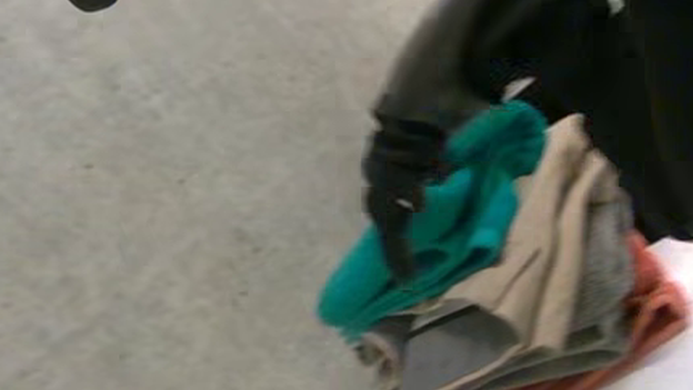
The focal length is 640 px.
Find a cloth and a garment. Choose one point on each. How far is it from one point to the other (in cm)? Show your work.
Cloth: pixel (458, 231), depth ≈ 42.8 cm
Garment: pixel (537, 316), depth ≈ 40.0 cm
Offset in the image plane ≈ 6.8 cm
Depth offset = 42.8 − 40.0 = 2.8 cm
Straight-line distance = √(offset in the image plane² + depth offset²) = √(6.8² + 2.8²) = 7.4 cm
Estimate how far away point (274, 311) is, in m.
0.863
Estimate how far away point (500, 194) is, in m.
0.457
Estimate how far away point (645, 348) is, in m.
0.435
